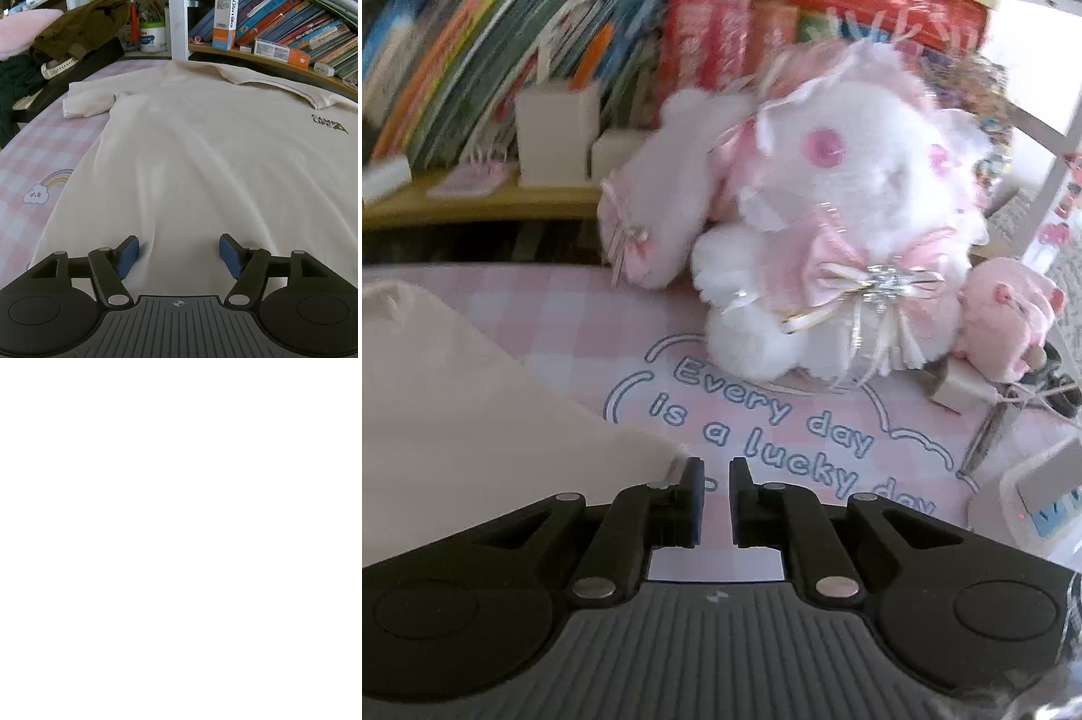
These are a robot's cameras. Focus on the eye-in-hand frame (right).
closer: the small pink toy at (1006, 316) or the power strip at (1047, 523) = power strip
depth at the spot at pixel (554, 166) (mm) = 253
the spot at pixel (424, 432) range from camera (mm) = 173
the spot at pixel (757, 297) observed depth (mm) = 189
